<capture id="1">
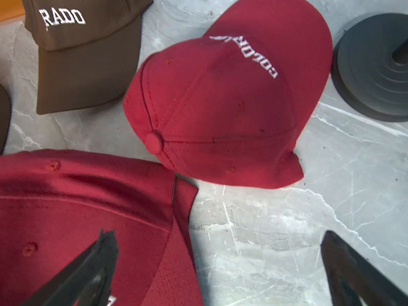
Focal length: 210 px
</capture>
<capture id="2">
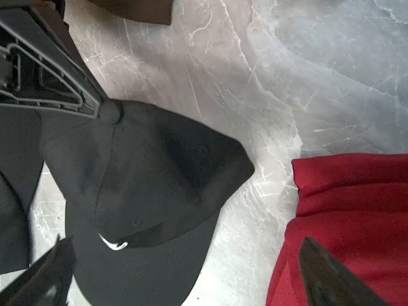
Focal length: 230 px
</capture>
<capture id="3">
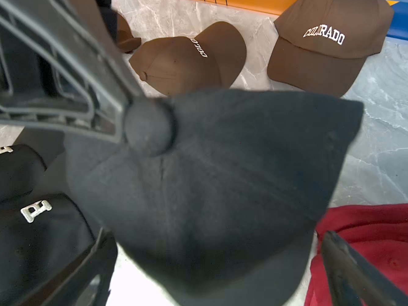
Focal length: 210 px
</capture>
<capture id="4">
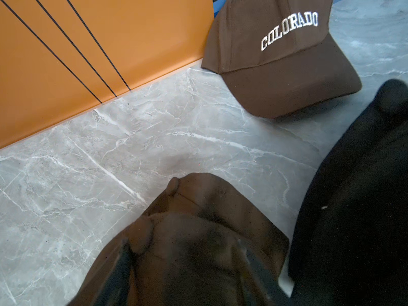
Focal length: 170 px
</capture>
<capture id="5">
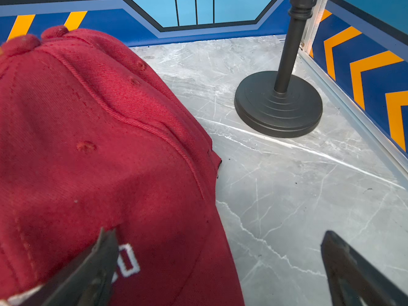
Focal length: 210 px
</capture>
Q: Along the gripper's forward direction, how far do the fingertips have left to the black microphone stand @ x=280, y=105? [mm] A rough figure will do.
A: 178 millimetres
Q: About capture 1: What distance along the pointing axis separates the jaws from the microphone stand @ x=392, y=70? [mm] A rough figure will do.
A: 149 millimetres
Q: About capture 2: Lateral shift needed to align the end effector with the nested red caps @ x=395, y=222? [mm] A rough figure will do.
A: Right by 124 millimetres
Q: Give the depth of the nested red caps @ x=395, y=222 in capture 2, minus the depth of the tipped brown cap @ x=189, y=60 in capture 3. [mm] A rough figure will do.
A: -232 millimetres
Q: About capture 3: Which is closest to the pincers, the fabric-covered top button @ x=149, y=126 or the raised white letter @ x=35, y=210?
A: The fabric-covered top button
